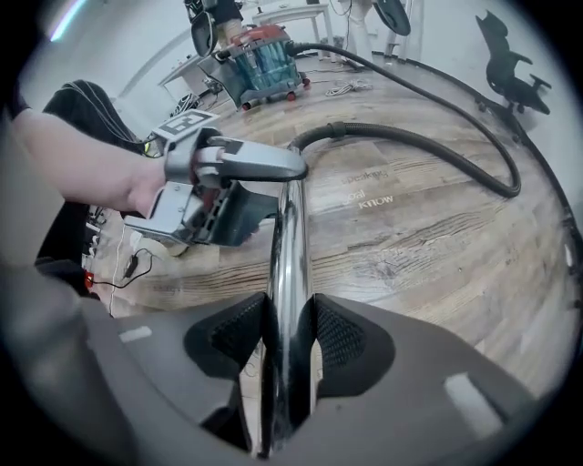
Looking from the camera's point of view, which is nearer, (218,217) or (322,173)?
(218,217)

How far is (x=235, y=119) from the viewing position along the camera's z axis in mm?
661

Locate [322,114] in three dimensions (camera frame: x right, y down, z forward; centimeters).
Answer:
(13.2, -46.5, 46.4)

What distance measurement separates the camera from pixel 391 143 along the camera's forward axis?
0.33 metres

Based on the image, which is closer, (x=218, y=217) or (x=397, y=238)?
(x=218, y=217)

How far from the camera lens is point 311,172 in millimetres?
355

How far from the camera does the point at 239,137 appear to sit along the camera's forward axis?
53.9 centimetres

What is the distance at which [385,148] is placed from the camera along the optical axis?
1.078 feet

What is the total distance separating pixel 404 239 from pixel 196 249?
51.7cm

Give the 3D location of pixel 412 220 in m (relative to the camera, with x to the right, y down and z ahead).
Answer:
(0.262, -0.013, 0.239)

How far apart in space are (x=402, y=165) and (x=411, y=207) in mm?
138

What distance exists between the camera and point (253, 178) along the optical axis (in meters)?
0.12

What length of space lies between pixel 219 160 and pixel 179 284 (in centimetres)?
39.6

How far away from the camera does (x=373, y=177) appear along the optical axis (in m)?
0.30

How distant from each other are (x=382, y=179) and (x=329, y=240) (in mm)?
210

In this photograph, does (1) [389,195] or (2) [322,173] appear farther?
(2) [322,173]

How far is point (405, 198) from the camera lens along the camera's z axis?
0.26 metres
